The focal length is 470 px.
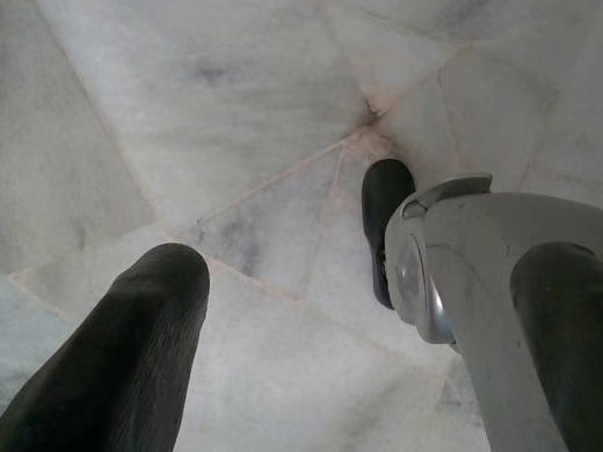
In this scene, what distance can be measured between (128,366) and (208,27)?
56.8 cm

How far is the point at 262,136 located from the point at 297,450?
414 mm

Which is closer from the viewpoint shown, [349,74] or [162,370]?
[162,370]

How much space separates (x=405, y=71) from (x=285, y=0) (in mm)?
162

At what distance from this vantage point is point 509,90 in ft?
1.828

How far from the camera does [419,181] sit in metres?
0.573

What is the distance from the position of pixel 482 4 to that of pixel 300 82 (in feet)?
0.763

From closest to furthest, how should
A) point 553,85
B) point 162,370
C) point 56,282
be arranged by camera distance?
point 162,370 → point 553,85 → point 56,282

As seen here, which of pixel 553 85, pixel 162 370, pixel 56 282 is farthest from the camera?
pixel 56 282

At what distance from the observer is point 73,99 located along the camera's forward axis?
1.920ft

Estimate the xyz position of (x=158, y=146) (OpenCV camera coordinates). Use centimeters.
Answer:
(-17.3, -9.6, 58.5)

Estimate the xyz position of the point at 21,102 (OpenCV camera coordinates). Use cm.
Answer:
(-33.6, -14.8, 58.9)

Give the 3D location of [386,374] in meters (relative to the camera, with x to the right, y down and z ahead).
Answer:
(0.111, 0.194, 0.602)

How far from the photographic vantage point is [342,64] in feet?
1.850

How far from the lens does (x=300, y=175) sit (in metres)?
0.580

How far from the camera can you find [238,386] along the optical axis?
2.019ft

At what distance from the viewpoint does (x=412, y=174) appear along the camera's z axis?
0.573 metres

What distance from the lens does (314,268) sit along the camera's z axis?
591mm

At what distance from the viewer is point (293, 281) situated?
594 mm

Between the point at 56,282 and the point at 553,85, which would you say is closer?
the point at 553,85

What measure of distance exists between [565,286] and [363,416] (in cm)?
58.1

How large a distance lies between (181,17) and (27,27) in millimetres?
183
